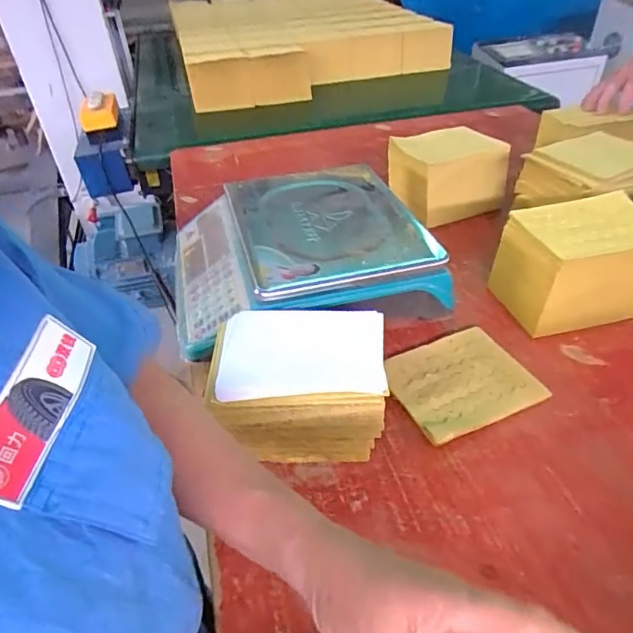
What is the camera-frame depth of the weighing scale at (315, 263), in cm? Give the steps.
Edges: (176, 308), (448, 254)
Actual size parallel to the image plane: about 38.2 cm
Apparent size = sqrt((448 - 176)^2 + (308 - 254)^2) = 277 px
Focal length: about 490 px
Depth = focal length * actual size / apparent size = 490 * 38.2 / 277 = 67.6 cm
